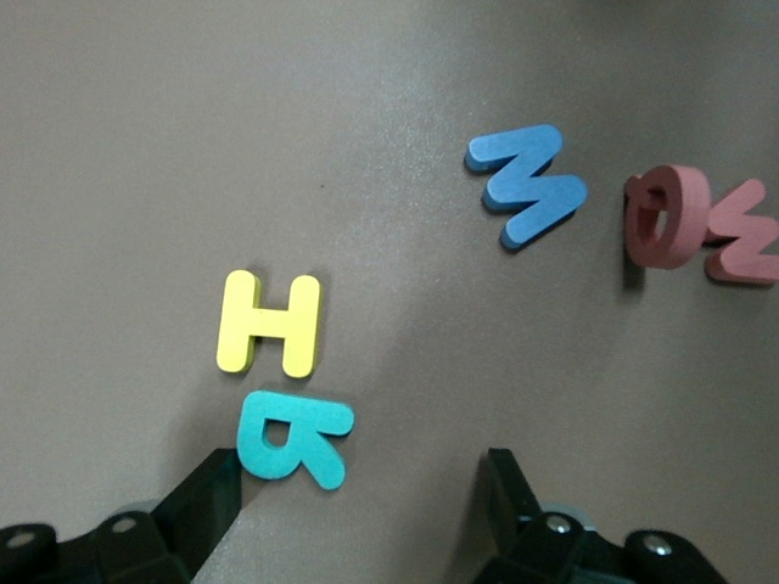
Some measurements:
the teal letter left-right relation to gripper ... Left
